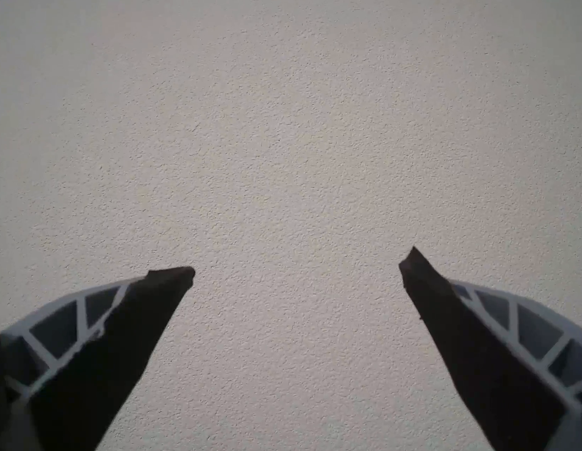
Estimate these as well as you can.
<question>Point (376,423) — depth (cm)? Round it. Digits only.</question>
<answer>33</answer>
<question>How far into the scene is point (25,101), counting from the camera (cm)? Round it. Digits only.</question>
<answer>38</answer>
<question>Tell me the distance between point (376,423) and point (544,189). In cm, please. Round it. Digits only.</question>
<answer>35</answer>
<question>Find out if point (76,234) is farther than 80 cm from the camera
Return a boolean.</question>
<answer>False</answer>
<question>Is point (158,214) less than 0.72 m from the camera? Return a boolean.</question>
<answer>True</answer>
